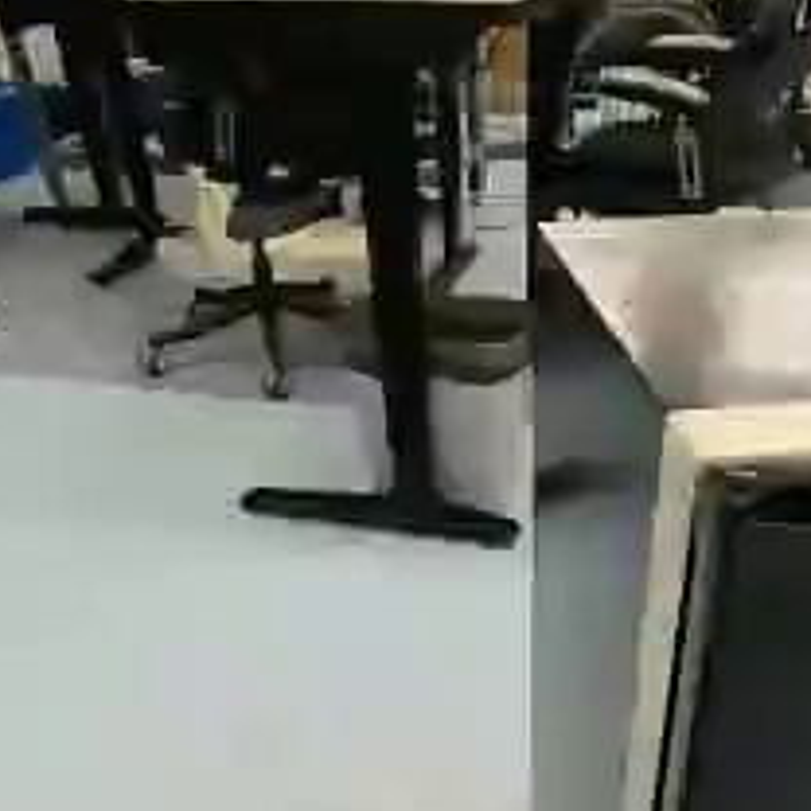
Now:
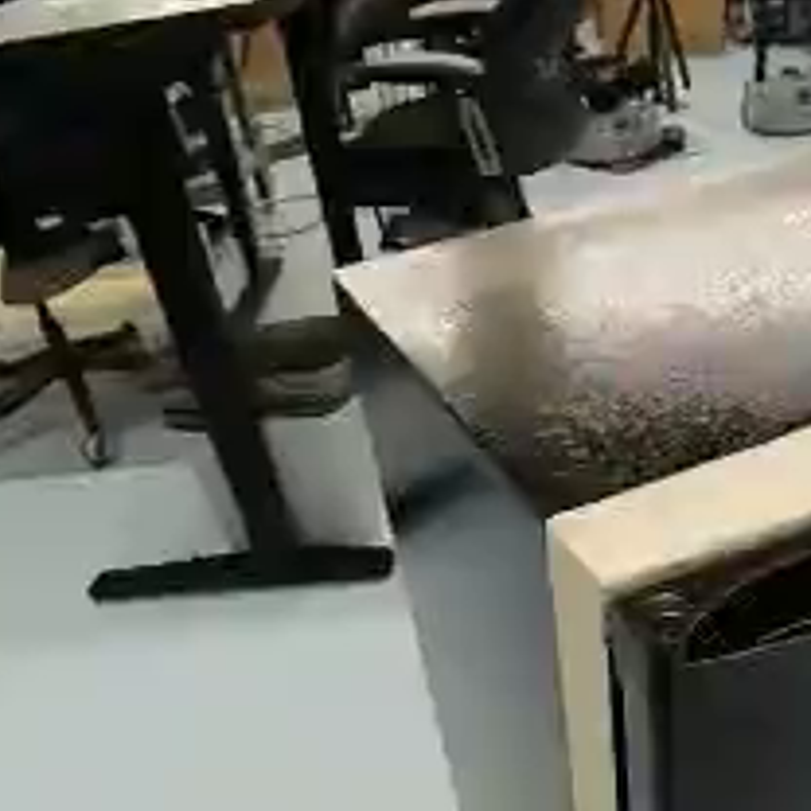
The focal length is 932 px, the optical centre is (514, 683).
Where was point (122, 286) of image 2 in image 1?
[335, 240]
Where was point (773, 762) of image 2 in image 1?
[810, 644]
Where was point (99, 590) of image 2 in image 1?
[248, 503]
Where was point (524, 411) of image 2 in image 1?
[674, 353]
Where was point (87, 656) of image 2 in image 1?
[223, 560]
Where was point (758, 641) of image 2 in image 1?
out of view
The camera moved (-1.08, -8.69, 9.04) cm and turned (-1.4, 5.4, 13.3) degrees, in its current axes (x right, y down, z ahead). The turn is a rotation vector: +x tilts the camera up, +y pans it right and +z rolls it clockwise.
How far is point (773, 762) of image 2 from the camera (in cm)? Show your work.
Match in image 1: (810, 644)
Lens distortion: small
Without the rotation = (810, 644) rotated by (1.4, -5.4, -13.3) degrees = (698, 567)
Parallax in y = 567 − 762 = -195 px
Pixels from centre = 567 − 683 = -116 px
Depth = (focal length × move down − pixels from centre × move ahead) ÷ parallax = (932 × (-8.69) − (-116) × 9.04) ÷ (-195) = (-8099.08 − (-1048.64)) ÷ (-195) = -7050.44 ÷ (-195) = 36.2 cm
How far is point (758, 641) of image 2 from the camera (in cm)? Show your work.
Match in image 1: out of view, so can't triangulate
Depth by eye ≈ 31.7 cm
